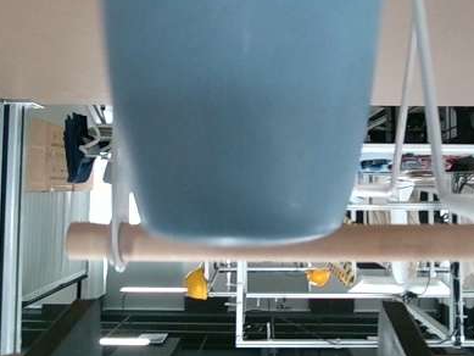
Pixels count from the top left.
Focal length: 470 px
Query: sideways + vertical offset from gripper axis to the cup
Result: 4mm right and 94mm up
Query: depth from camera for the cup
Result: 115mm
